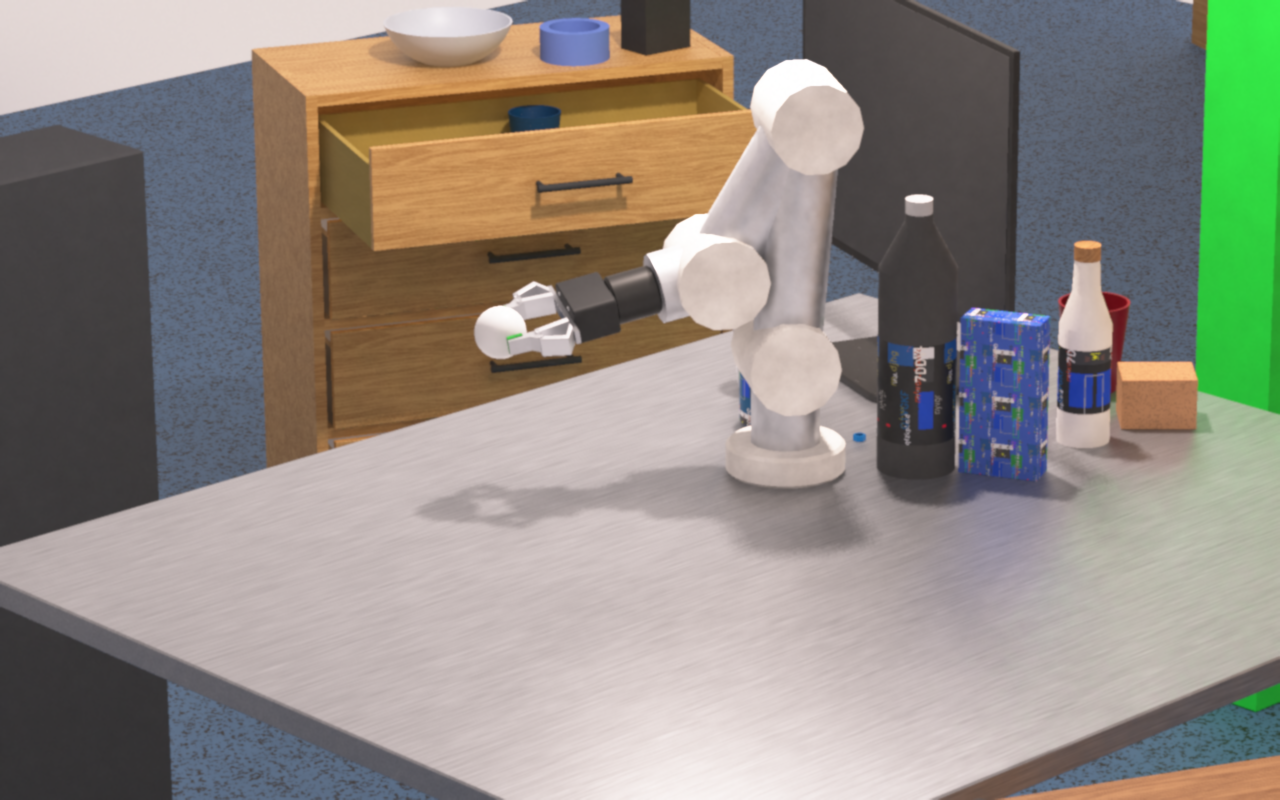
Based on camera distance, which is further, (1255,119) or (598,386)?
(1255,119)

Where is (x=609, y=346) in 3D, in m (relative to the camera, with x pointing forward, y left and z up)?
(6.558, 0.046, 0.080)

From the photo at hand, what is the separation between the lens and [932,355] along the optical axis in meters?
4.798

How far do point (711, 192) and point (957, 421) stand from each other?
1317mm

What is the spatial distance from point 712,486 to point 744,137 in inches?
60.01

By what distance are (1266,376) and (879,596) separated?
1787 millimetres

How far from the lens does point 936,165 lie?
16.534ft

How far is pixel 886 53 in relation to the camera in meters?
5.128

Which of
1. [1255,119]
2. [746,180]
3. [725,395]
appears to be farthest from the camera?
[1255,119]

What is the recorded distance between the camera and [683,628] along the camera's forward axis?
14.496ft

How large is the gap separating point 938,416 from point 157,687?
1.417m

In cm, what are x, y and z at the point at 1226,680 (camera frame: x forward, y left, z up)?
(428.0, -57.5, -27.5)

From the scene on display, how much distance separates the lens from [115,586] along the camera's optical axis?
14.909 feet

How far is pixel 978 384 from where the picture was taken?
4.823 metres

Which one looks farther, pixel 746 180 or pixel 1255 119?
pixel 1255 119

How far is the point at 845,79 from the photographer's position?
5.245 metres

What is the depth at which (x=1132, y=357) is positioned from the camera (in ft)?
25.944
